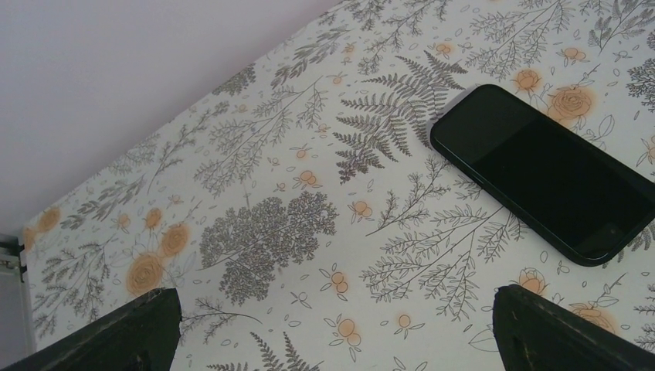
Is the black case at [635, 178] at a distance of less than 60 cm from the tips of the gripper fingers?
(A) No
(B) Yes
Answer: (B) Yes
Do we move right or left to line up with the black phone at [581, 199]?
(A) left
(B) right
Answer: (B) right
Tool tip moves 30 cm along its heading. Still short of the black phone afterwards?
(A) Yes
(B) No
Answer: (B) No
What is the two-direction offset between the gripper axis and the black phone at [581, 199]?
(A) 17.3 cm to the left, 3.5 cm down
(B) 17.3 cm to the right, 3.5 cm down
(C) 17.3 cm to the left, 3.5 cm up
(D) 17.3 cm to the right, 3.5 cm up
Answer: (B) 17.3 cm to the right, 3.5 cm down
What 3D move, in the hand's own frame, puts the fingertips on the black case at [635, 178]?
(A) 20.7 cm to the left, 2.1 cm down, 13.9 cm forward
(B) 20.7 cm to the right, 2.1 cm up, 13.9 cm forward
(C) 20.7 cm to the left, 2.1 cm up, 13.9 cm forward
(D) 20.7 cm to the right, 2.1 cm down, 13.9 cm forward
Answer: (D) 20.7 cm to the right, 2.1 cm down, 13.9 cm forward
